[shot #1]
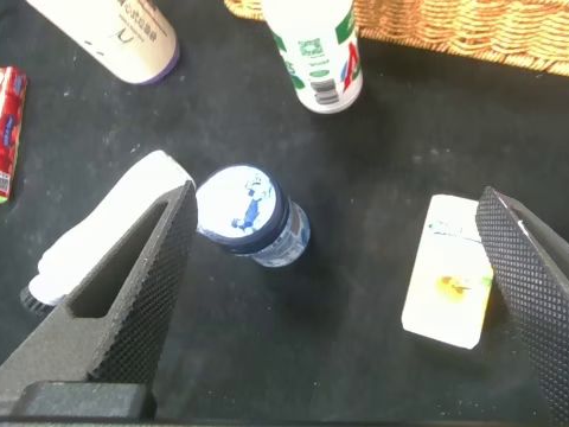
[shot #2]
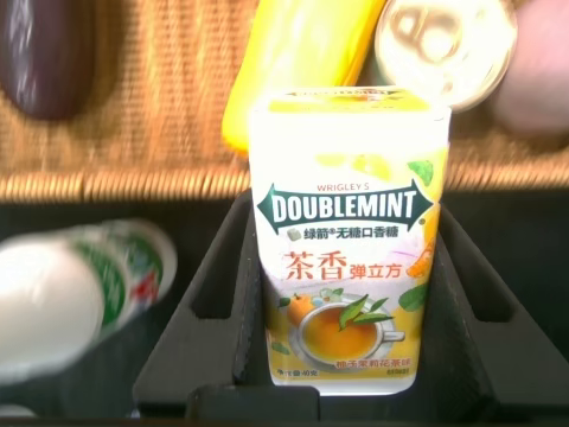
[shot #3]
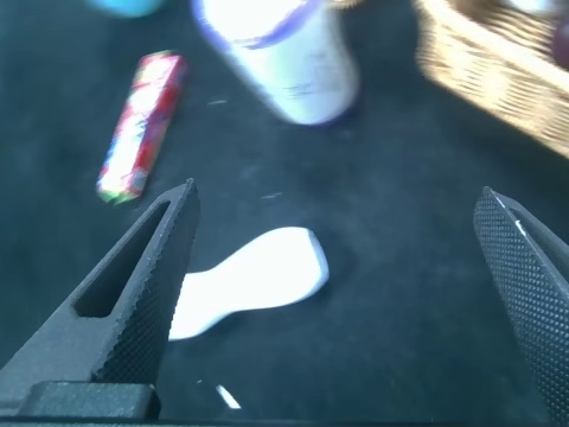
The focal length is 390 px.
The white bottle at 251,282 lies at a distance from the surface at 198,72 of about 0.20 metres.
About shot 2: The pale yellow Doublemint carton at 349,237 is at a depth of 0.08 metres.
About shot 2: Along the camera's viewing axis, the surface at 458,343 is 0.08 metres out.
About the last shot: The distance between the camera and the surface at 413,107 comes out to 0.27 metres.
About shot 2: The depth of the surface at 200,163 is 0.23 metres.
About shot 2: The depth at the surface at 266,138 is 0.08 metres.
